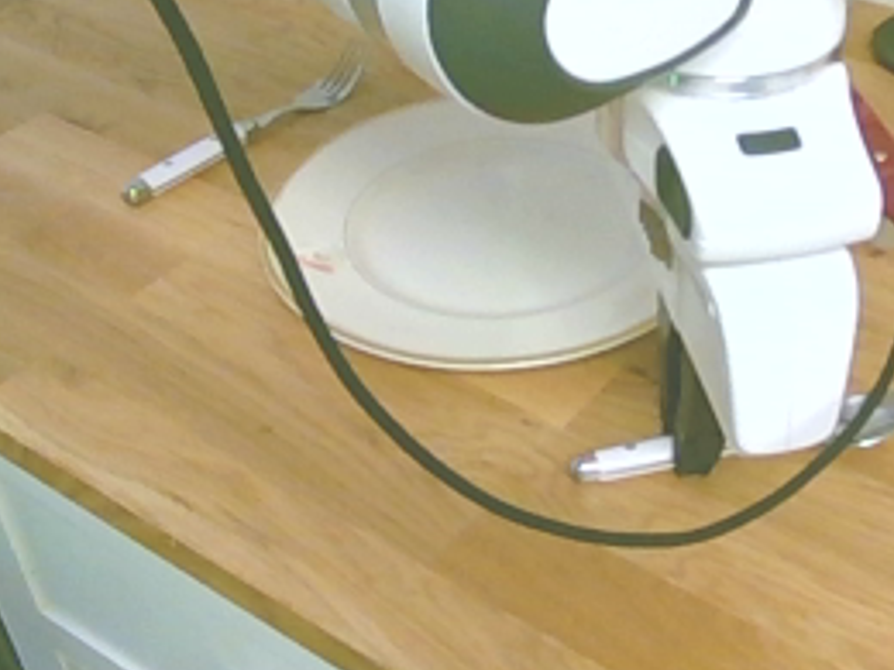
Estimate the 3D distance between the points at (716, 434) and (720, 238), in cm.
17.7
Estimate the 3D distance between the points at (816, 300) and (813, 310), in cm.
0.4
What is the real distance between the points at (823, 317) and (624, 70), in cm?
11.8
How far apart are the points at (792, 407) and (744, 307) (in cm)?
4.4
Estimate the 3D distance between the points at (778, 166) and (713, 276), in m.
0.04
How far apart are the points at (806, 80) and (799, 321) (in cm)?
8.1
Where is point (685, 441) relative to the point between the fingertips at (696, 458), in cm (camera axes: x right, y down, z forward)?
-0.6, -1.1, -2.8
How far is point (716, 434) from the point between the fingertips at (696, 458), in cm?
3.1
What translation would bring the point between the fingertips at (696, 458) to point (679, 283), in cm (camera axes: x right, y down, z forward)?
-1.3, -7.8, -9.2
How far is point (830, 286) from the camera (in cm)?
44.8
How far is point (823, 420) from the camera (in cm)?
47.1
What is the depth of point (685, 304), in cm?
51.7
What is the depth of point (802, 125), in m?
0.45
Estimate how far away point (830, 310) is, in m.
0.45
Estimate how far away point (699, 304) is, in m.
0.50
